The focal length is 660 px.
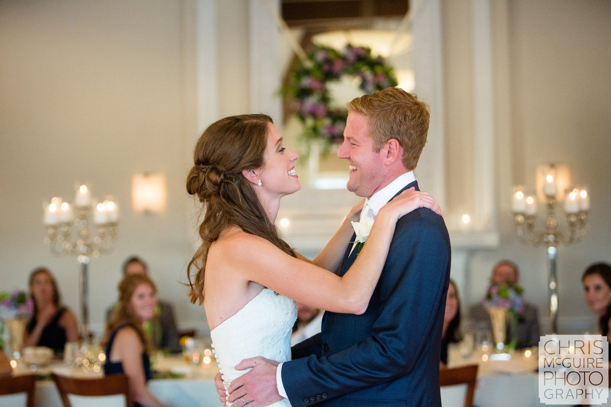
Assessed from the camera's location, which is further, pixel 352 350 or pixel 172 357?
pixel 172 357

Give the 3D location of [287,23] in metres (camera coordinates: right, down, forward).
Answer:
(-0.19, -1.90, 6.93)

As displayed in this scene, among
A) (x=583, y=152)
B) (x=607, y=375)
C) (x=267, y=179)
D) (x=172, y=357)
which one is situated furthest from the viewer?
(x=583, y=152)

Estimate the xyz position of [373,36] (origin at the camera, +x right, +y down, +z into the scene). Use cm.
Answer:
(71, -175, 686)

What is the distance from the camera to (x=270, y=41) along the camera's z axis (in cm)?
679

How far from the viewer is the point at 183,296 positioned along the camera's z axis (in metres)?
7.09

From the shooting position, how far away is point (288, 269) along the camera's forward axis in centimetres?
208

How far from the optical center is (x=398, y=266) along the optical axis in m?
1.99

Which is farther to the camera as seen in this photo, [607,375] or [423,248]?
[607,375]

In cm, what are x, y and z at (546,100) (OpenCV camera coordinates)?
(253, -108, 689)

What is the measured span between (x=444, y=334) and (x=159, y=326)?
2720 mm

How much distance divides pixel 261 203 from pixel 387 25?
16.3ft

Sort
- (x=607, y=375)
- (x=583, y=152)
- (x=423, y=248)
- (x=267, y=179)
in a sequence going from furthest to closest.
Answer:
(x=583, y=152), (x=607, y=375), (x=267, y=179), (x=423, y=248)

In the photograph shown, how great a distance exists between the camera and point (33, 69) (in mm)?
7277

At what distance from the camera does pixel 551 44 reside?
22.7 feet

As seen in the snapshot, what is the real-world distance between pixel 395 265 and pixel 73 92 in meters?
6.13

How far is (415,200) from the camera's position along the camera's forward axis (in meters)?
2.04

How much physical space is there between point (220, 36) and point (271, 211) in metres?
4.83

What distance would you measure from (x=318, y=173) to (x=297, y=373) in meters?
4.84

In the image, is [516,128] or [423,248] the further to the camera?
[516,128]

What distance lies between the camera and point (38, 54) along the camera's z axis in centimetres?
727

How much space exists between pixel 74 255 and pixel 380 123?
574cm

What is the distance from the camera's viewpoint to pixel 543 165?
6840 millimetres
